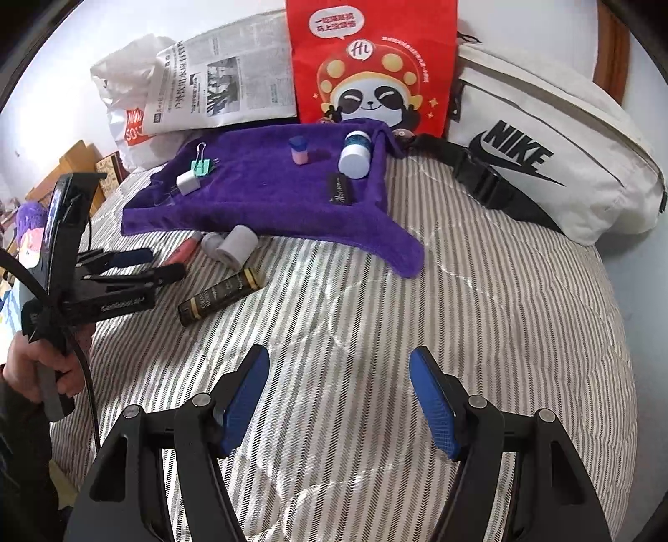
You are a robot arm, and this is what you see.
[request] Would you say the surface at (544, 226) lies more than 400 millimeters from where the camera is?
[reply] No.
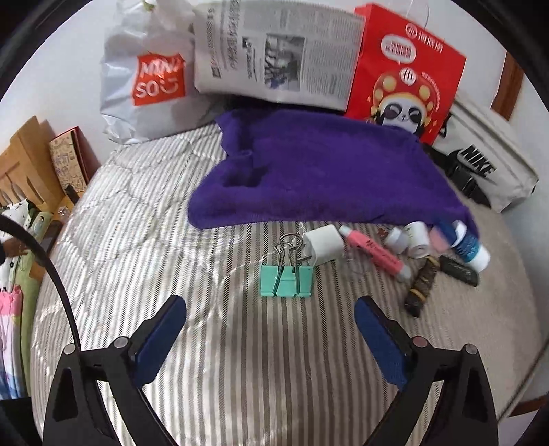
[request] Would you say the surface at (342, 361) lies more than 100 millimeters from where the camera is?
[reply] Yes.
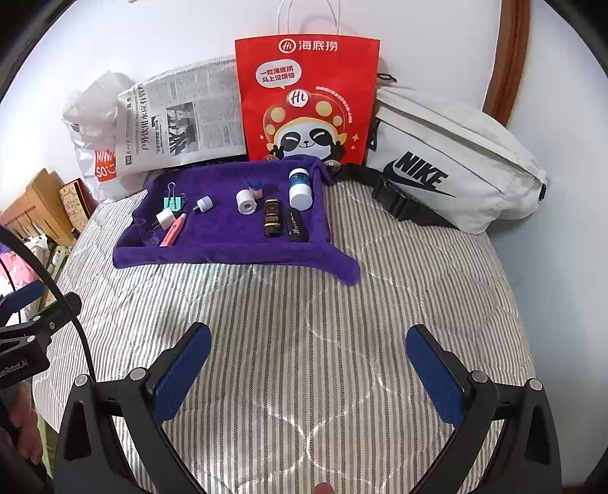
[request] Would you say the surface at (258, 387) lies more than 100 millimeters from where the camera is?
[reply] Yes.
